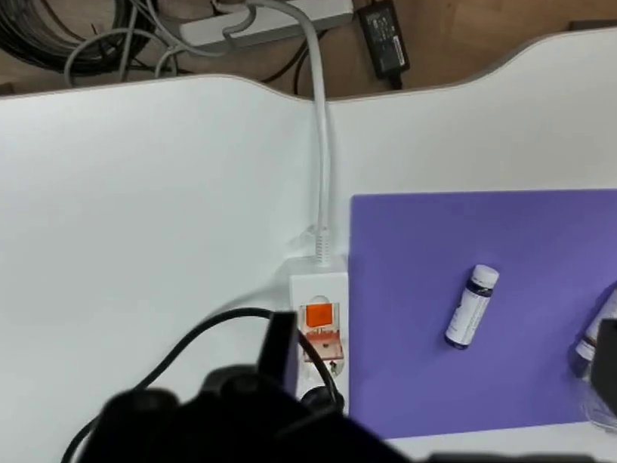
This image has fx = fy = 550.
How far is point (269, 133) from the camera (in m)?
0.432
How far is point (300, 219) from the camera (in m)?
0.465
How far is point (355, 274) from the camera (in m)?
0.493
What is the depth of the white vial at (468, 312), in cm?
51.2
